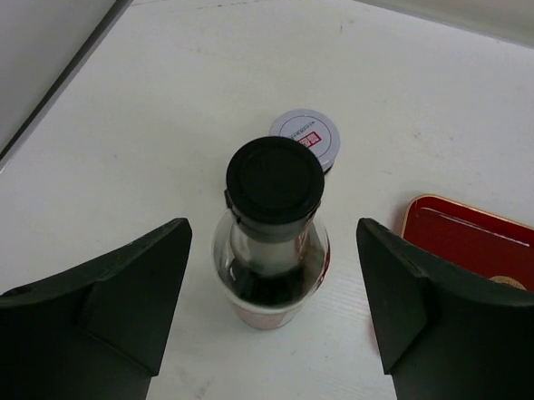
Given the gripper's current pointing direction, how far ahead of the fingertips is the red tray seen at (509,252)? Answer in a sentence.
The fingertips would draw level with the red tray seen at (509,252) after a forward move of 9.8 centimetres.
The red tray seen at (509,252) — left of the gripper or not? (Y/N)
N
